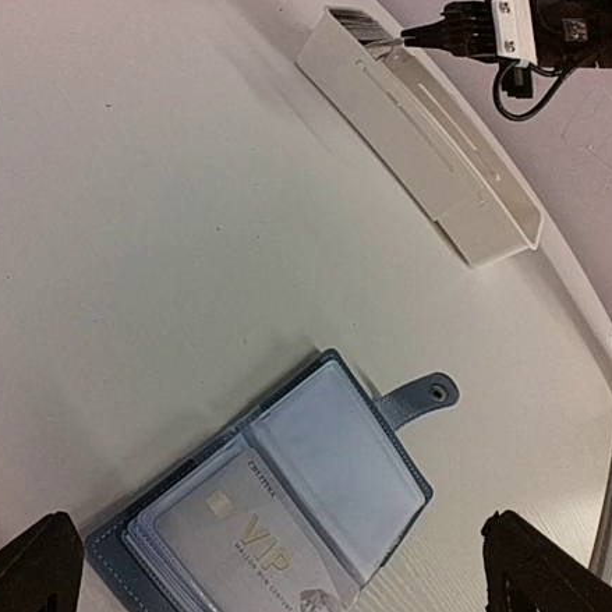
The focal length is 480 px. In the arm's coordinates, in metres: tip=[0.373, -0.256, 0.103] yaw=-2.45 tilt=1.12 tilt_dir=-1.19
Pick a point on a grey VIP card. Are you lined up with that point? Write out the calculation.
Grey VIP card: pixel (239, 534)
Spot straight below the gripper: (152, 557)
Gap right in the image ≈ 0.035 m
Gap up in the image ≈ 0.013 m
Image right, in the arm's axes = (cos(yaw), sin(yaw)) = (cos(-2.45), sin(-2.45)) = (-0.770, -0.638)
Image up, in the arm's axes = (-sin(yaw), cos(yaw)) = (0.638, -0.770)
Move = gap right · image right + gap up · image up = 0.035 · (-0.770, -0.638) + 0.013 · (0.638, -0.770) = (-0.019, -0.032) m
Goal = tip + move = (0.373, -0.256) + (-0.019, -0.032) = (0.354, -0.288) m
Distance to move = √((-0.019)² + (-0.032)²) = 0.037 m
Lined up (within 0.02 m)? 0.037 ≥ 0.02, so no
